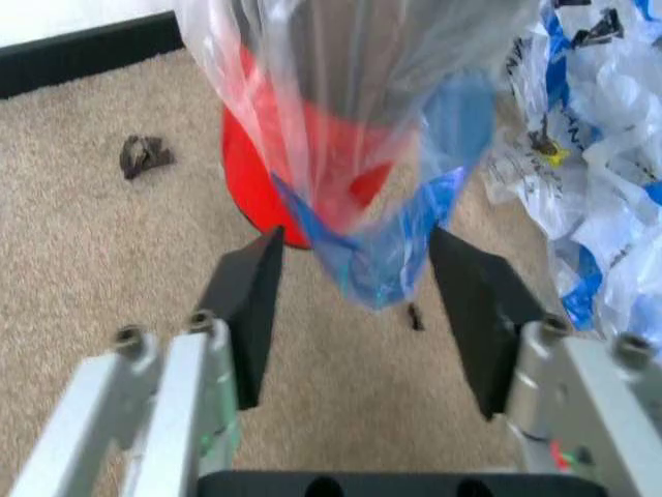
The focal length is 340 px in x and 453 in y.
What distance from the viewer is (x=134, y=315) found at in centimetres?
38.5

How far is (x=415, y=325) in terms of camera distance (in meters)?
0.467

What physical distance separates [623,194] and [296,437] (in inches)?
22.26

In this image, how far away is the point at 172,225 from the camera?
438mm

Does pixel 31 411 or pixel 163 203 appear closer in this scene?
pixel 31 411

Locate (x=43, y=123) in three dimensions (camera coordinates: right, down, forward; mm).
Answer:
(-385, -129, 447)

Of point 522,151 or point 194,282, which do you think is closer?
point 194,282

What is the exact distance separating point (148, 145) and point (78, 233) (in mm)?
127

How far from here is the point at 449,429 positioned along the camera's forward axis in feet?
1.392

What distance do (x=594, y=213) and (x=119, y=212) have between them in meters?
0.706

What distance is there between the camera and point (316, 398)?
39.6 centimetres

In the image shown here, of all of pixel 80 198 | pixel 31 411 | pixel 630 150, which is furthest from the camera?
pixel 630 150

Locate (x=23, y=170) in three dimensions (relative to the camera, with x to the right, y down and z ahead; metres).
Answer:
(-0.385, -0.077, 0.417)

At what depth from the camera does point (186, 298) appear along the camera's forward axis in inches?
16.05

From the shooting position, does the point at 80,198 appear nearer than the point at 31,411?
No

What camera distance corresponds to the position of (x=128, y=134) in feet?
1.558

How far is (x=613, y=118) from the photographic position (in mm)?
558

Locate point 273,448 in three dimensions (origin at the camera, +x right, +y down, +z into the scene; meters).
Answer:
(-0.061, 0.160, 0.362)

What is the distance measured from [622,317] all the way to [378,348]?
339mm

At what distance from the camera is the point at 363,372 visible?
1.386 feet

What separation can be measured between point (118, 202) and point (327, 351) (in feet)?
1.005

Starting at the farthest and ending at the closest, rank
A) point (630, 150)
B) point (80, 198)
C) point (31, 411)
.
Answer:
1. point (630, 150)
2. point (80, 198)
3. point (31, 411)

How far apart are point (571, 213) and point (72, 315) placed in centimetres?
71.0
